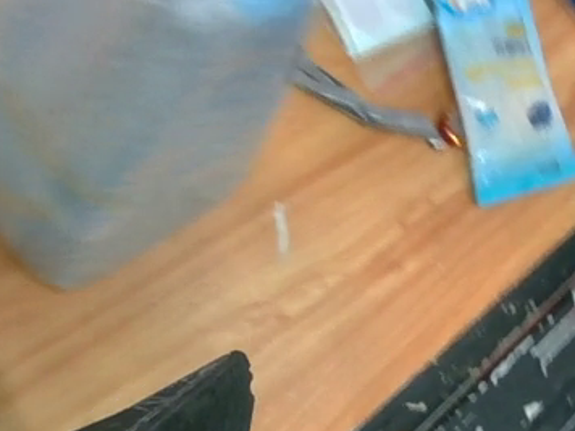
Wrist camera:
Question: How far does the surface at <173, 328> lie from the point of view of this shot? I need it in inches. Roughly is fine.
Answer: 14 inches, roughly.

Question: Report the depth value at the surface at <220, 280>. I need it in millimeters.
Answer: 372 millimeters or so.

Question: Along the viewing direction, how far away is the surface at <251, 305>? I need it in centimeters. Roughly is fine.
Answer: 37 centimeters from the camera.

